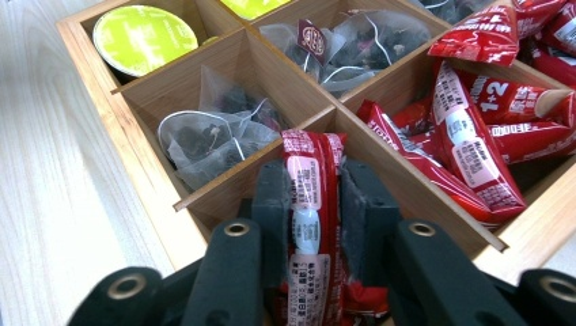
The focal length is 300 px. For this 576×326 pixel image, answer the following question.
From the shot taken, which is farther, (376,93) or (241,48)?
(241,48)

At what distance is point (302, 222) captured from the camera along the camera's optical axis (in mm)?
81

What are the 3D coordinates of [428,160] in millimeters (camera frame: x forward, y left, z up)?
(107, -51, 1)

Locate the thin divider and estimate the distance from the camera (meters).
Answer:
(271, 155), 0.096 meters

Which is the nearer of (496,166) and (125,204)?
(496,166)

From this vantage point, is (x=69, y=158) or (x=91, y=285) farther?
(x=69, y=158)

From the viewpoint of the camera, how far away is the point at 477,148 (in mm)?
102

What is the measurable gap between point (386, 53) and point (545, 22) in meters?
0.077

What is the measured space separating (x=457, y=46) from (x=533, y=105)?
1.48 inches

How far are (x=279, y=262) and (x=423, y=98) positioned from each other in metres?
0.122

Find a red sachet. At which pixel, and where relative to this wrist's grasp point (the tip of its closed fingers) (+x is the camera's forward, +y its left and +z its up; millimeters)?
[310,204], offset (-30, 2, -5)

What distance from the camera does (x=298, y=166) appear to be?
0.085 metres

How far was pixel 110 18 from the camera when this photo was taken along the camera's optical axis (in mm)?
162

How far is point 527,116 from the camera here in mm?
113

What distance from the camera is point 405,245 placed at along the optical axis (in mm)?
60

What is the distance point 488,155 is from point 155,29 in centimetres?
17.6

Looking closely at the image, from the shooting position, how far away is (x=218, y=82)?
153 mm

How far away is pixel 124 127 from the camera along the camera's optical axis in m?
0.120

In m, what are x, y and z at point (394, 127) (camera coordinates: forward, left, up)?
(0.120, -0.044, 0.015)
